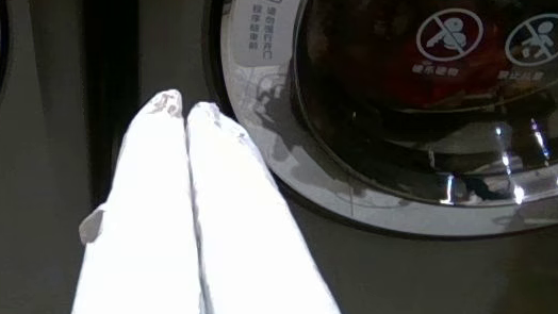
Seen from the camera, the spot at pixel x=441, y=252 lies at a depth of 0.878 m.
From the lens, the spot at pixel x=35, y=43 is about 0.624 m away.
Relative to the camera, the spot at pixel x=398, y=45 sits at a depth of 0.652 m.
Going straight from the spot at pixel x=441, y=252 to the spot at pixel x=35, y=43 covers 0.530 m.
